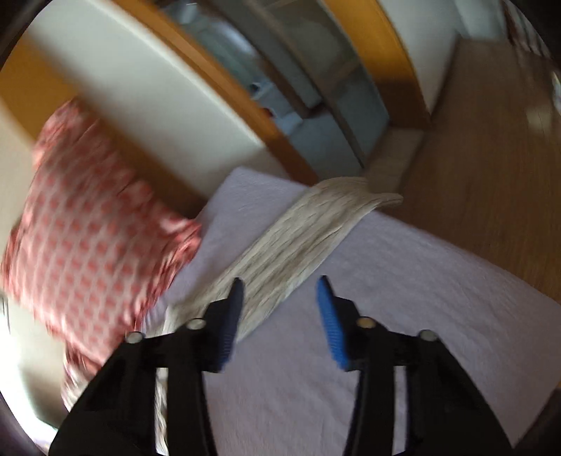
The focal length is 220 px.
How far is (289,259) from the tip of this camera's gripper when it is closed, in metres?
0.092

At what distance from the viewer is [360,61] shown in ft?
3.087

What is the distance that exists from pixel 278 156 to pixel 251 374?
525 millimetres

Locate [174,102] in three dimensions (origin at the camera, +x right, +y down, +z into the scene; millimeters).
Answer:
(-247, -296, 397)

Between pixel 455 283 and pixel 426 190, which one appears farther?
pixel 426 190

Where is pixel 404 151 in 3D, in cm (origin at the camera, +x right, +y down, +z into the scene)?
(69.4, -43.6, 101.3)

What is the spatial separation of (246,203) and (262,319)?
188 mm

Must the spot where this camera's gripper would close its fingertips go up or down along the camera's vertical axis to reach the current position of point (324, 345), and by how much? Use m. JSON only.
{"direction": "down", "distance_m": 0.054}

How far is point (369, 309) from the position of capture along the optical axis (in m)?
0.145

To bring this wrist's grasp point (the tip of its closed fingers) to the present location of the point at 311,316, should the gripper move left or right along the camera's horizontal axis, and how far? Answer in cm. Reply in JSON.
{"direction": "right", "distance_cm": 2.5}

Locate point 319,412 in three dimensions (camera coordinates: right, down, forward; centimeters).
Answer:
(2.9, 13.7, 11.7)

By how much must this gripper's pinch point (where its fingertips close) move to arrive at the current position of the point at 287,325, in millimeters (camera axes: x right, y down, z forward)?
(5, 49, 50)

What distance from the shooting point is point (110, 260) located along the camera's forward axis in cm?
33.0

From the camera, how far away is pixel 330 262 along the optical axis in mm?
190

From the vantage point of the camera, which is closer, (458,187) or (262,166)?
(262,166)

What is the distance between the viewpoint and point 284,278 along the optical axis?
210 mm

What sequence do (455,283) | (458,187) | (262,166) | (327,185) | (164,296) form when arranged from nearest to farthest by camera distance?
1. (455,283)
2. (327,185)
3. (164,296)
4. (262,166)
5. (458,187)

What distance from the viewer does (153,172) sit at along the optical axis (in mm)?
404

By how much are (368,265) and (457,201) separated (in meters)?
0.878

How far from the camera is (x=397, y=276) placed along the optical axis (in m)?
0.145

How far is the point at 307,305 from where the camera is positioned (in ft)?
0.589

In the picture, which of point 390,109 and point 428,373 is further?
point 390,109

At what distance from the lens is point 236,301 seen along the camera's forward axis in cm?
9.6

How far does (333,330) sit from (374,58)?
1.400 meters

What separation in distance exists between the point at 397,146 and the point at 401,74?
0.454 metres

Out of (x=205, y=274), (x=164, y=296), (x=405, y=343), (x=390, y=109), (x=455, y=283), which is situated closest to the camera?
(x=405, y=343)

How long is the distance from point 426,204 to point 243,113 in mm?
810
